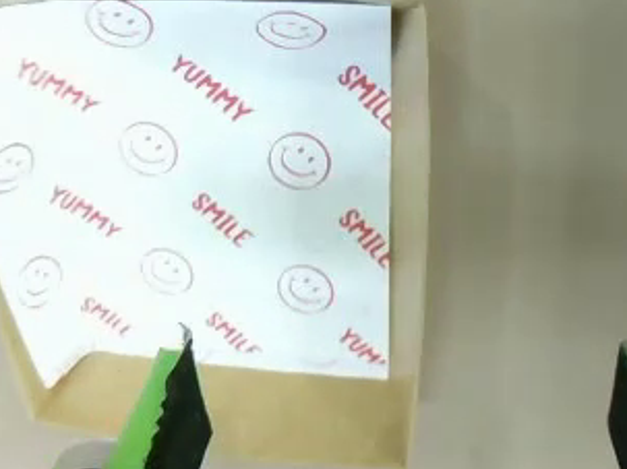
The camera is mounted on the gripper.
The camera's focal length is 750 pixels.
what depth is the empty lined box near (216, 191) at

223 millimeters

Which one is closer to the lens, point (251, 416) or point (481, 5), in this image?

point (481, 5)

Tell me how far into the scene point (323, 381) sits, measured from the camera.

249 millimeters

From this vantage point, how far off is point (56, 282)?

236 millimeters

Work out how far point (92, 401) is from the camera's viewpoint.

252 millimeters

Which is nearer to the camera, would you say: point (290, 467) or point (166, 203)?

point (166, 203)

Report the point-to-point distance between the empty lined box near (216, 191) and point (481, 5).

94 millimeters

